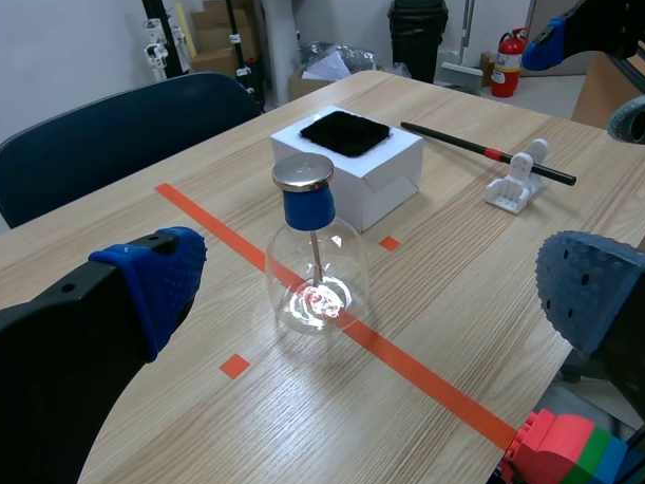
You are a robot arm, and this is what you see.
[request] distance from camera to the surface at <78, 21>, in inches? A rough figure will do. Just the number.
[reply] 65
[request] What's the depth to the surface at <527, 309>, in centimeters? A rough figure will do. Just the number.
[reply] 39
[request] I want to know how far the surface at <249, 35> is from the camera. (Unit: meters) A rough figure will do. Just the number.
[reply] 2.47
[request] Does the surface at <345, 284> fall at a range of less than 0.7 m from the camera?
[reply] yes
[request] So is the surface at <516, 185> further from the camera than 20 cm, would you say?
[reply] yes
